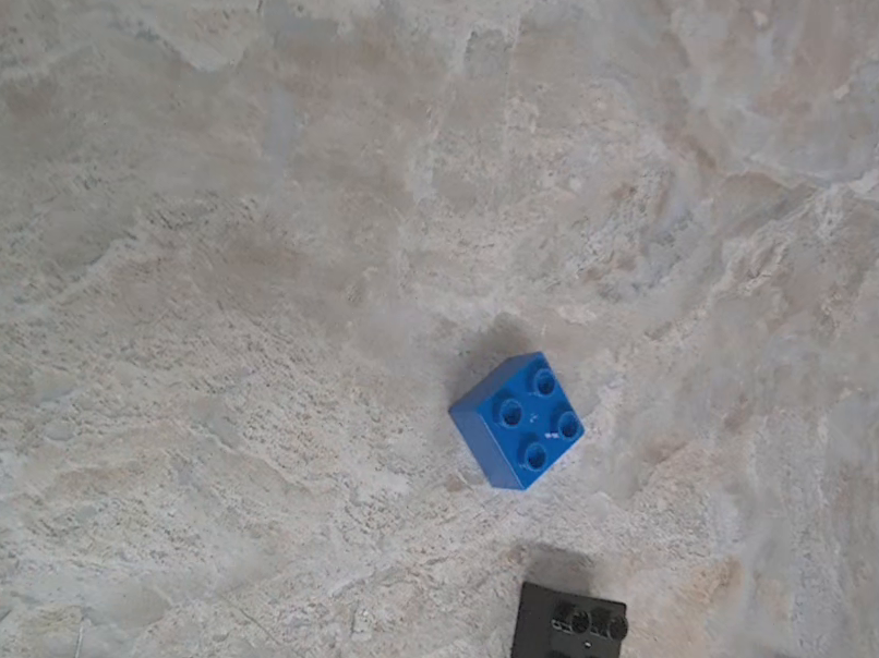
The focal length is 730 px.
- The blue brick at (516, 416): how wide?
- around 4 cm
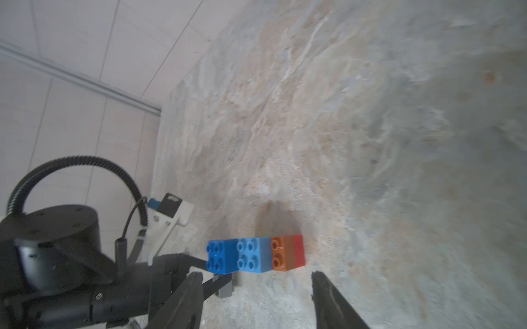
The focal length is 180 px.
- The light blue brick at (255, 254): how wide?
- around 4 cm
